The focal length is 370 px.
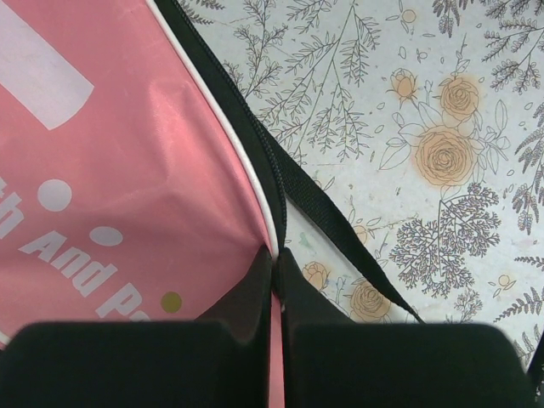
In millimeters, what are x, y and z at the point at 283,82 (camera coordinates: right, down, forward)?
(8, -79, 240)

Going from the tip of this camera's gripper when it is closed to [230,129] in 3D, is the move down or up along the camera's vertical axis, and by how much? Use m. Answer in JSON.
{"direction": "up", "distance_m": 0.049}

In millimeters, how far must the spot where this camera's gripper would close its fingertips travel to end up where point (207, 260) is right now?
30

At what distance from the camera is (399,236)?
0.236m

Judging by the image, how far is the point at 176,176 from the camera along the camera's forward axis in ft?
0.472

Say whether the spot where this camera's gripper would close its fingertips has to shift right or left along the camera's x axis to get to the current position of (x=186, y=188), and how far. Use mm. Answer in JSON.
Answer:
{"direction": "left", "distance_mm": 36}

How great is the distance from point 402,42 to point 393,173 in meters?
0.089

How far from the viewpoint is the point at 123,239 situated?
15.7 cm

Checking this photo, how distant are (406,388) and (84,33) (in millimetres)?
167

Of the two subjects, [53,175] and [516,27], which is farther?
[516,27]

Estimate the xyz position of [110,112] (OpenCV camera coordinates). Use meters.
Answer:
(-0.065, -0.037, 0.149)

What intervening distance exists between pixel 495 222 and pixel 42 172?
0.852ft

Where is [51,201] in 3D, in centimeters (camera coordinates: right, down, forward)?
(-9.2, -0.1, 15.5)

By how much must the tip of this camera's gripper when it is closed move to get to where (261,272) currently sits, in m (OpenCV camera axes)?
(-0.006, 0.001, -0.036)

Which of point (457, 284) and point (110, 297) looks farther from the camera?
point (457, 284)

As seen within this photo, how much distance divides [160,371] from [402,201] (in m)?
0.227

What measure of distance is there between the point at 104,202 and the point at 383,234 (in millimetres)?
166

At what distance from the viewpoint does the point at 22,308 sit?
16.5 centimetres

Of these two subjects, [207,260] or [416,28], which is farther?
[416,28]

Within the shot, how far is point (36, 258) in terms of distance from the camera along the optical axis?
6.38 inches

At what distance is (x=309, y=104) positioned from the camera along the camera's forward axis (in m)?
0.240

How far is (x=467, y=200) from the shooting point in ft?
0.780

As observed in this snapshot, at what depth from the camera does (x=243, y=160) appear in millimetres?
140

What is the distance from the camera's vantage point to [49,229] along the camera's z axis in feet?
0.517

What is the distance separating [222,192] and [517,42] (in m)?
0.237
